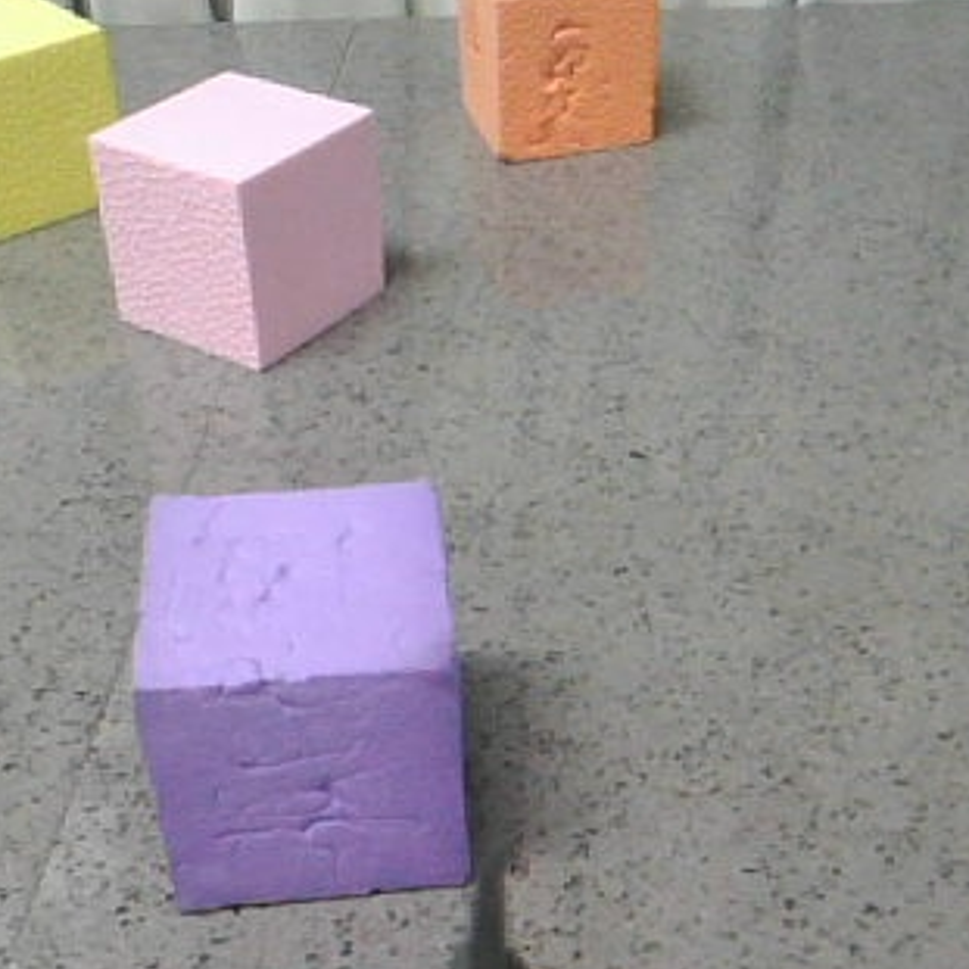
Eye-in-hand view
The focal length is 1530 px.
1. Suppose the top block at pixel (559, 35) and the textured purple cube at pixel (294, 668) were aligned directly in front of the lens, one behind the other. Which would be hidden, the textured purple cube at pixel (294, 668) or the top block at pixel (559, 35)?
the top block
2. Printed on a clear overhead transparency and flipped over, which side of the top block at pixel (559, 35) would the textured purple cube at pixel (294, 668) show up on, left or right?
right
3. If this photo were turned upside down, which would then appear lower in it: the textured purple cube at pixel (294, 668) or the top block at pixel (559, 35)?
the top block
4. If the textured purple cube at pixel (294, 668) and the top block at pixel (559, 35) swapped places, which way would the top block at pixel (559, 35) have to move across the image, left or right?
left
